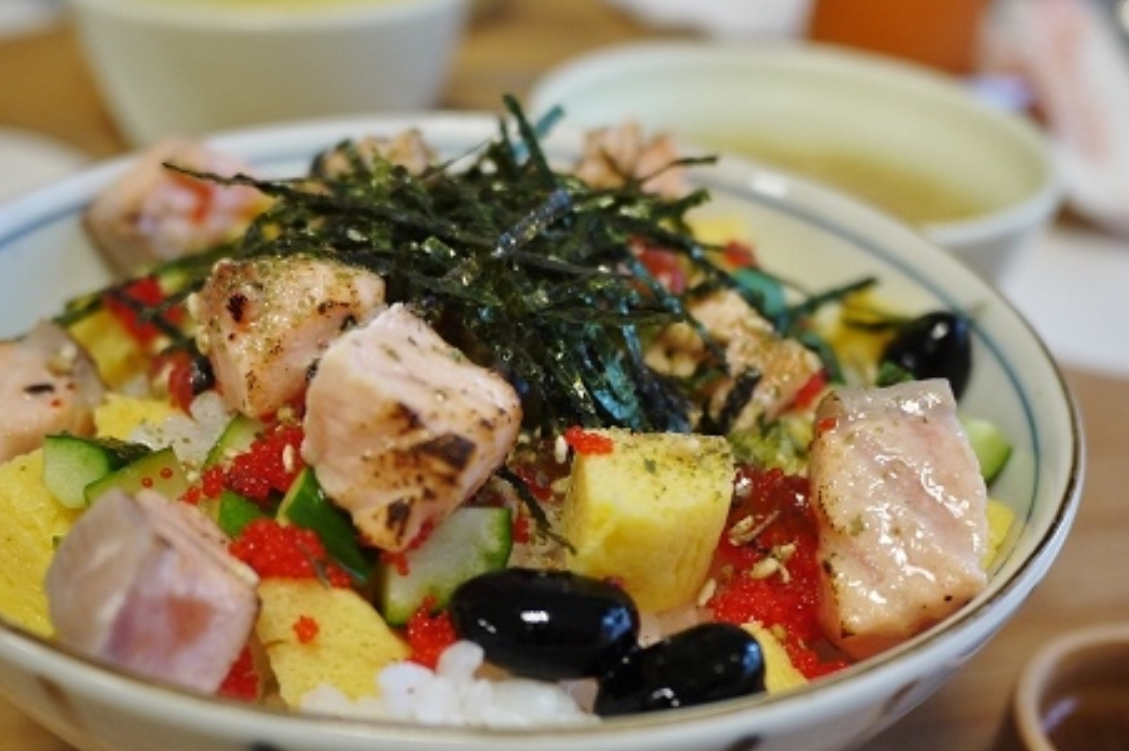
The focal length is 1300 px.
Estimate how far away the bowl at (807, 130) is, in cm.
33.0
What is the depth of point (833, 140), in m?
0.30
